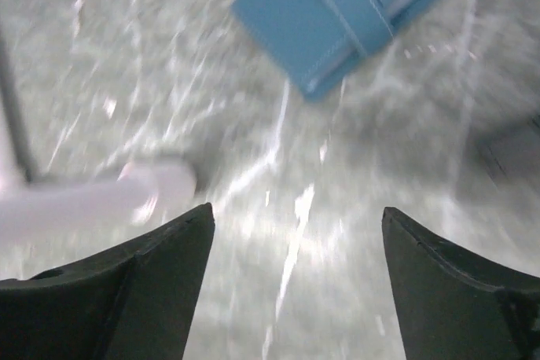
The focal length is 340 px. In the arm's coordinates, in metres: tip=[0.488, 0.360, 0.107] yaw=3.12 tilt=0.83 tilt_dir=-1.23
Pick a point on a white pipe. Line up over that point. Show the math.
White pipe: pixel (72, 202)
Where the gripper would land: (345, 186)
Offset right in the image ≈ -0.122 m
Offset up in the image ≈ -0.002 m
Image right, in the arm's axes = (cos(yaw), sin(yaw)) = (cos(3.12), sin(3.12)) = (-1.000, 0.022)
Image up, in the arm's axes = (-sin(yaw), cos(yaw)) = (-0.022, -1.000)
Move = offset right · image right + offset up · image up = -0.122 · (-1.000, 0.022) + (-0.002) · (-0.022, -1.000) = (0.122, -0.001) m
New position = tip + move = (0.488, 0.360) + (0.122, -0.001) = (0.610, 0.359) m
Length of the move = √(0.122² + (-0.001)²) = 0.122 m
Lined up before the move (within 0.02 m)? 0.122 ≥ 0.02, so no
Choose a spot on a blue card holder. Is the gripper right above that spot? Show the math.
Blue card holder: pixel (328, 26)
Where the gripper would land: (345, 186)
Offset right in the image ≈ -0.004 m
Offset up in the image ≈ 0.096 m
Image right, in the arm's axes = (cos(yaw), sin(yaw)) = (cos(3.12), sin(3.12)) = (-1.000, 0.022)
Image up, in the arm's axes = (-sin(yaw), cos(yaw)) = (-0.022, -1.000)
Move = offset right · image right + offset up · image up = -0.004 · (-1.000, 0.022) + 0.096 · (-0.022, -1.000) = (0.002, -0.096) m
New position = tip + move = (0.488, 0.360) + (0.002, -0.096) = (0.490, 0.264) m
Length of the move = √(0.002² + (-0.096)²) = 0.096 m
Lined up (within 0.02 m)? 0.096 ≥ 0.02, so no
